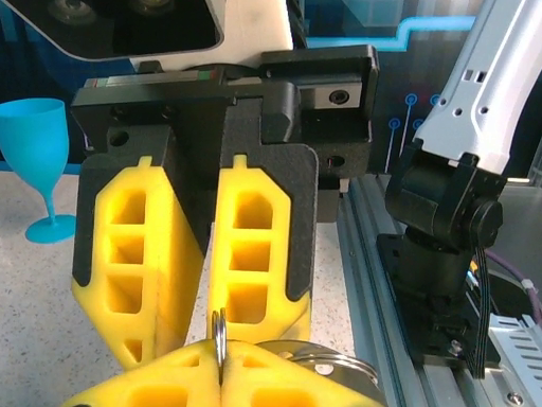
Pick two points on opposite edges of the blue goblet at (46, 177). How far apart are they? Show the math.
True span ≈ 18.1 cm
Opposite edges: (23, 100), (66, 239)
Span in the image = √((66 - 23)² + (239 - 100)²) = 145 px
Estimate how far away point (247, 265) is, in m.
0.11
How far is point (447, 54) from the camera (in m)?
0.60
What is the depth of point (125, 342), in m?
0.11
